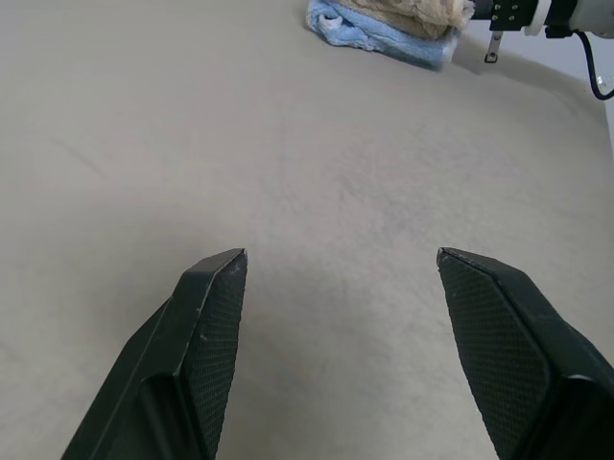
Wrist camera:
Using depth, how far is the point at (322, 141) from the point at (318, 244)? (Unit: centimeters) Answer: 9.7 cm
Judging by depth only, is the point at (319, 311) nearer to the viewer than the point at (229, 174)? Return a boolean. Answer: true
Between the point at (361, 353) and the point at (229, 174), how far is it? (Unit: centimeters) Answer: 12.1 cm
